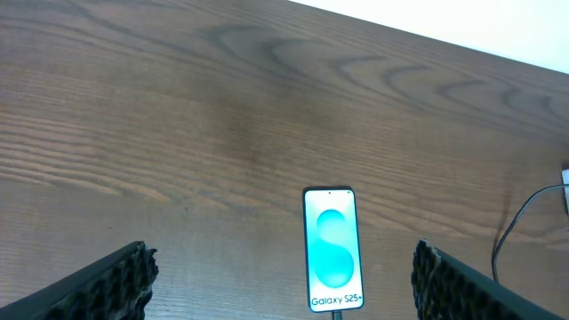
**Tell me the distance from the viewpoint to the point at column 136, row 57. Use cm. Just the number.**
40.1

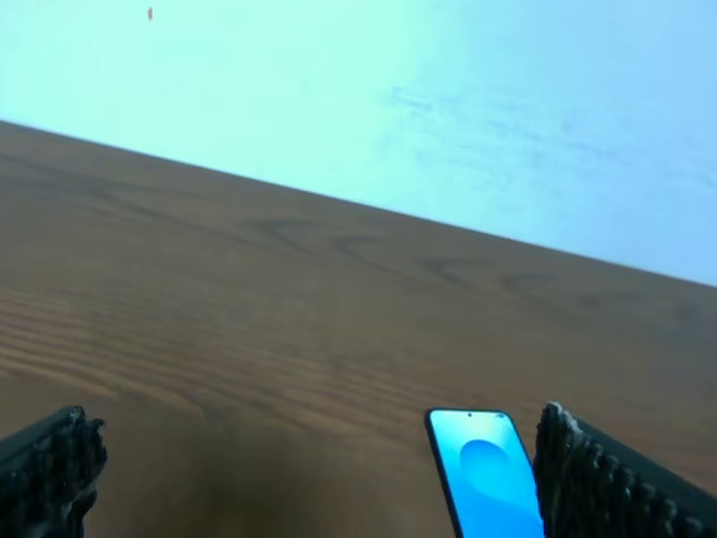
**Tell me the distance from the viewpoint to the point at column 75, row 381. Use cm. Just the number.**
33.3

